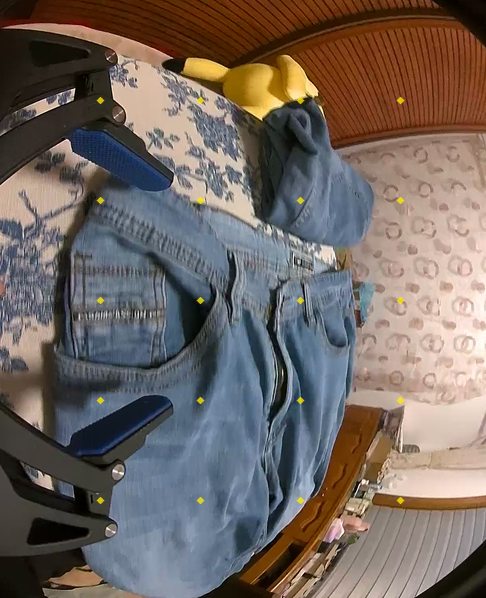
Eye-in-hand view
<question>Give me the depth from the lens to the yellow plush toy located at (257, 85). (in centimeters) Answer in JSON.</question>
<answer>{"result_cm": 40.5}</answer>
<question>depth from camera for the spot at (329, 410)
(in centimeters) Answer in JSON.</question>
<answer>{"result_cm": 34.3}</answer>
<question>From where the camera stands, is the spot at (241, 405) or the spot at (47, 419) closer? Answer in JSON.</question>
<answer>{"result": "spot at (47, 419)"}</answer>
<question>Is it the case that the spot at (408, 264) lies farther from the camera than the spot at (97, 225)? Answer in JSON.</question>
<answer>{"result": true}</answer>
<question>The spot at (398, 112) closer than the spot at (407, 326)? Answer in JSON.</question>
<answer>{"result": true}</answer>
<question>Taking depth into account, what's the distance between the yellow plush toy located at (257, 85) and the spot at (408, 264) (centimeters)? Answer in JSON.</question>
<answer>{"result_cm": 190.4}</answer>
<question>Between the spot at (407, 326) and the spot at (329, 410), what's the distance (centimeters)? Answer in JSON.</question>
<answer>{"result_cm": 191.9}</answer>
